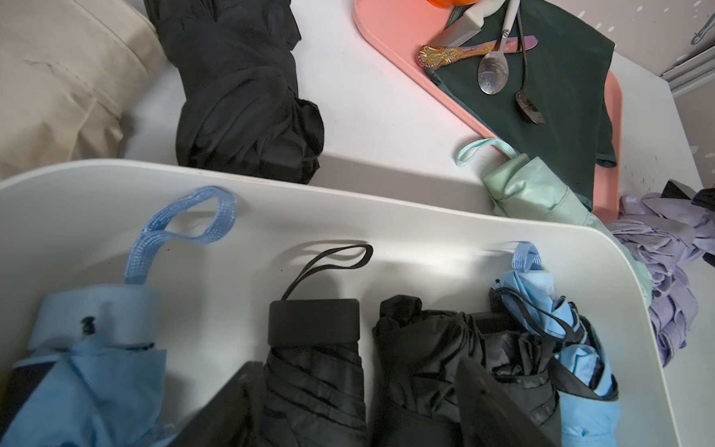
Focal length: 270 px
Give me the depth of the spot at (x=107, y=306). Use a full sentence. The range from the camera to the spot at (x=107, y=306) is 10.9 centimetres.
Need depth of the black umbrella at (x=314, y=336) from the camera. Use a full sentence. The black umbrella at (x=314, y=336) appears at a camera distance of 15.2 centimetres.
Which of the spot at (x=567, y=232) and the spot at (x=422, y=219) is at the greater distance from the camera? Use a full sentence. Between the spot at (x=567, y=232) and the spot at (x=422, y=219), the greater distance from the camera belongs to the spot at (x=567, y=232).
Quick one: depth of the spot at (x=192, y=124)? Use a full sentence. The distance from the camera to the spot at (x=192, y=124) comes out to 13.4 centimetres.
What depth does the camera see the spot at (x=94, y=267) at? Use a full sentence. From the lens, the spot at (x=94, y=267) is about 15.1 centimetres away.
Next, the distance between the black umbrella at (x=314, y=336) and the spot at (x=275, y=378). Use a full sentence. Measured in 3D, the distance from the black umbrella at (x=314, y=336) to the spot at (x=275, y=378) is 2.7 centimetres.
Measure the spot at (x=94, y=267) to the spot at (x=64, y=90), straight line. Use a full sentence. The segment joining the spot at (x=94, y=267) and the spot at (x=64, y=90) has a length of 8.5 centimetres.
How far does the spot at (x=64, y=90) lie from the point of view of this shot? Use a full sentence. The distance from the camera to the spot at (x=64, y=90) comes out to 13.0 centimetres.
